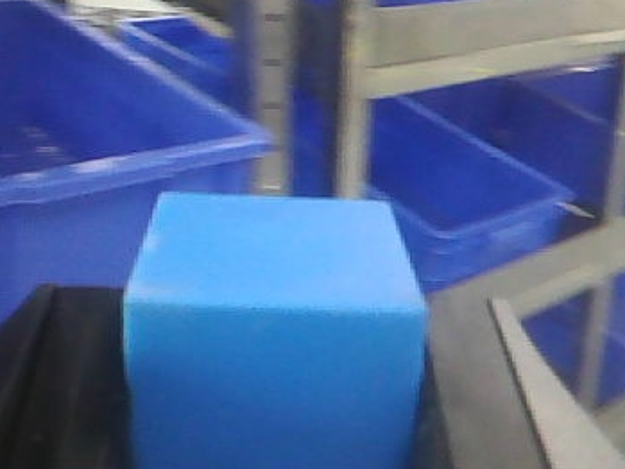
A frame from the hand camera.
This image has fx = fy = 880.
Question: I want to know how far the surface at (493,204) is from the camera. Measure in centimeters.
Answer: It's 135.0 centimeters away.

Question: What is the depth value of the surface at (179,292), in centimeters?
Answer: About 9.7 centimeters from the camera.

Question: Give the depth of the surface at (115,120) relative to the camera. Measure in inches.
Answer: The camera is 37.2 inches from the surface at (115,120).

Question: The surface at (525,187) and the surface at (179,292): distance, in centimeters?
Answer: approx 124.8 centimeters

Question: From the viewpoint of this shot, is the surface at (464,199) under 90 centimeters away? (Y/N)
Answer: N.

